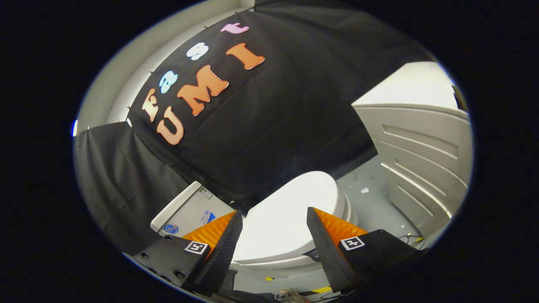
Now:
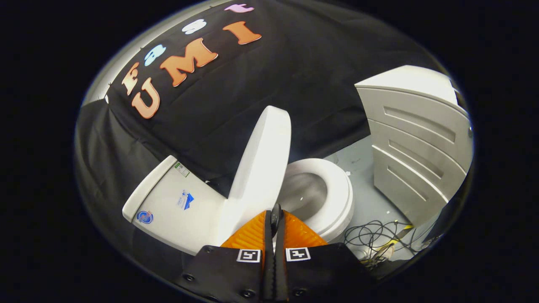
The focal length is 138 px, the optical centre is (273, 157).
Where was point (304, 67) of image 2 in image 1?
[312, 86]
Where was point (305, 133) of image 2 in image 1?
[323, 152]
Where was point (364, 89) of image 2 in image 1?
[360, 108]
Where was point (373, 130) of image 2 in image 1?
[378, 149]
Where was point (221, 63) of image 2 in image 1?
[233, 91]
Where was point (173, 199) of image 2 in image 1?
[197, 216]
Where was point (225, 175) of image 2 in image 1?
[249, 196]
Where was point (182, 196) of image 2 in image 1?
[205, 215]
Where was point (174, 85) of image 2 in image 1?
[194, 114]
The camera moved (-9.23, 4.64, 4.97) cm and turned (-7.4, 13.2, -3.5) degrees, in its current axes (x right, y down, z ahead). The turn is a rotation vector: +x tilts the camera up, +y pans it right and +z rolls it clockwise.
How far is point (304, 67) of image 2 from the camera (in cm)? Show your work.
Same point in image 1: (312, 86)
Lens distortion: too large to triangulate
Estimated depth ≈ 75.5 cm
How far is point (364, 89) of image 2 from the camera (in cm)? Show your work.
Same point in image 1: (360, 108)
Lens distortion: too large to triangulate
Estimated depth ≈ 30.5 cm
